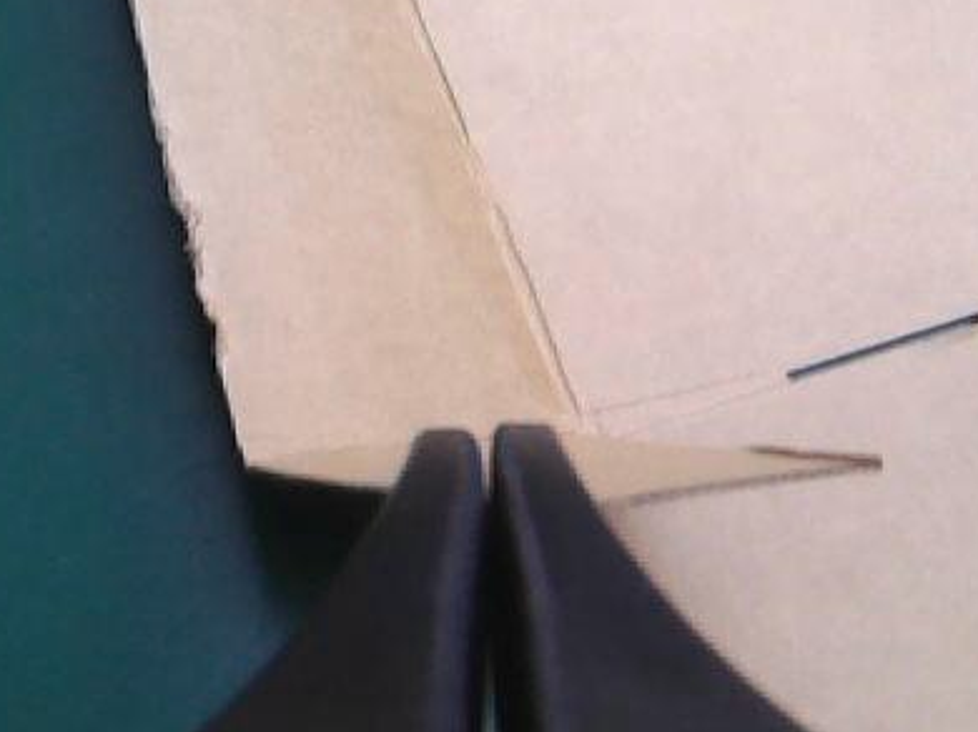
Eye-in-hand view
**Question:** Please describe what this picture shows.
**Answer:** Two dark gripper fingers are positioned at the edge of a tan cardboard item with a rough left edge, next to a teal surface.

**Question:** Robot self-check: advance 40 centimeters in gripper direction; still short of the box at pixel (x=741, y=28)?
**Answer:** no

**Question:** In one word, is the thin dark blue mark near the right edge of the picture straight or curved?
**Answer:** Straight

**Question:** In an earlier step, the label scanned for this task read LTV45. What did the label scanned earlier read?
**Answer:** The label scanned earlier read LTV45.

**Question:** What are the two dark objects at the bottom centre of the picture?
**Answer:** Gripper fingers

